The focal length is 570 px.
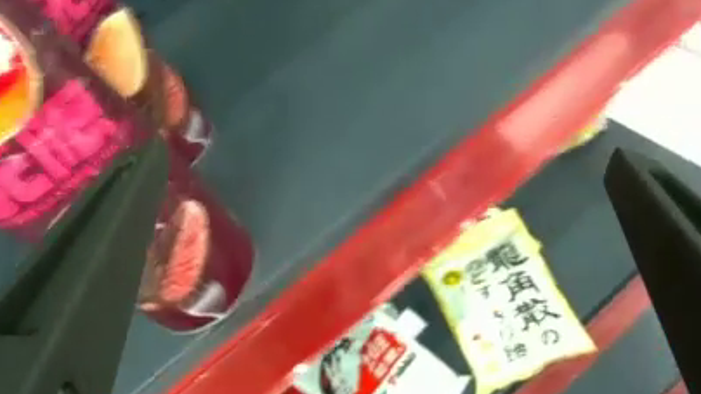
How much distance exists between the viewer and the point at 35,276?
0.085 metres

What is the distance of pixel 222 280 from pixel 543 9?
0.223m

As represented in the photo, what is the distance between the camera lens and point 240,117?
0.358 m

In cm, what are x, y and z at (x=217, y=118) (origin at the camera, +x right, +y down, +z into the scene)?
(-8.5, -5.0, 36.5)

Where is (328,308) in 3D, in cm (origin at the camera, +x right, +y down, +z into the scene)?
(-1.1, 5.4, 27.8)

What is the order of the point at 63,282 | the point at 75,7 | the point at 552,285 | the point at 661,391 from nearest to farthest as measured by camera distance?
1. the point at 63,282
2. the point at 75,7
3. the point at 552,285
4. the point at 661,391

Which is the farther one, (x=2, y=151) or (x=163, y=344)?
(x=163, y=344)

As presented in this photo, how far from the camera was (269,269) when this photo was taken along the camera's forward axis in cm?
28.0

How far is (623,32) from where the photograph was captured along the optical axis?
0.985 feet

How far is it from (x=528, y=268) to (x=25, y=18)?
1.891 feet

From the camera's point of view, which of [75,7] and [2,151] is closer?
[2,151]

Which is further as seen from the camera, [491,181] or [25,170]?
[491,181]

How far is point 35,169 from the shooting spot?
7.30 inches

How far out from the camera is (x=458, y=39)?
0.324 m

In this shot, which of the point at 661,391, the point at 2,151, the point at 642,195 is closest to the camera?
the point at 642,195

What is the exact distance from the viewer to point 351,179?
11.54 inches

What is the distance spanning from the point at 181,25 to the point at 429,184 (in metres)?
0.275

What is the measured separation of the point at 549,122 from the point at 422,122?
66 mm

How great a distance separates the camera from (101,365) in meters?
0.091

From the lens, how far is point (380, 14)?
365 millimetres

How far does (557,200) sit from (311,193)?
0.491m

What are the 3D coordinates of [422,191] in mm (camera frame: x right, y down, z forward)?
(35, -2, 279)
